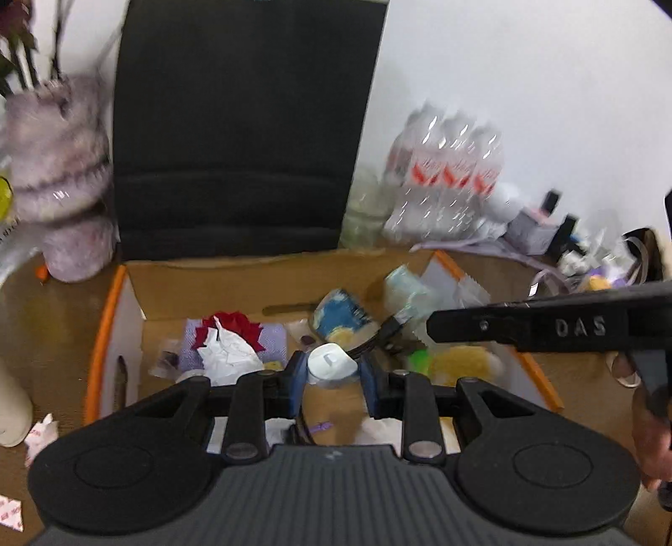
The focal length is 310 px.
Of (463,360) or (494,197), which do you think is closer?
(463,360)

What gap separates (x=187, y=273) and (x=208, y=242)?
0.072 m

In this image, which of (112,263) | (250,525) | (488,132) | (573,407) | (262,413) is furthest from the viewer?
(488,132)

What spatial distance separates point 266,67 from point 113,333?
25.8cm

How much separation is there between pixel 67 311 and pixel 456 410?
0.377 meters

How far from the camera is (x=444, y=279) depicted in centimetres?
33.0

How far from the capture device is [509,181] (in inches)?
21.15

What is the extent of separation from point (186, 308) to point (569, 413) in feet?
1.450

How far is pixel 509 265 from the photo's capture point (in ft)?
1.678

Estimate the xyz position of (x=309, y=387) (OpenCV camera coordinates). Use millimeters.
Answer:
(-22, 90, 258)

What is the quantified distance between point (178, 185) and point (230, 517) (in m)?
0.306

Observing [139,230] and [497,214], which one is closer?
[139,230]

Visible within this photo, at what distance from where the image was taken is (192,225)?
308mm

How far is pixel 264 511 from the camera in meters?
0.042

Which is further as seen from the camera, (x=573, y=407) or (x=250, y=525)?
(x=573, y=407)

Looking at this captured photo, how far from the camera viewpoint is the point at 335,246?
37.0 centimetres

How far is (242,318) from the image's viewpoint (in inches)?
10.24

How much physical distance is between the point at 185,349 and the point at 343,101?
273 mm

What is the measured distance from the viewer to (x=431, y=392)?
3.44 inches

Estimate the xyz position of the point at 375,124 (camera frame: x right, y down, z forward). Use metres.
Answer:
(0.058, -0.224, 0.404)

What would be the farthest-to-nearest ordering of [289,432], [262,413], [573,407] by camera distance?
[573,407] → [289,432] → [262,413]

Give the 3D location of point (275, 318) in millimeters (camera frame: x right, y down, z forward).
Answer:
(-60, 37, 310)

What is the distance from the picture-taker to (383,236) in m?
0.492
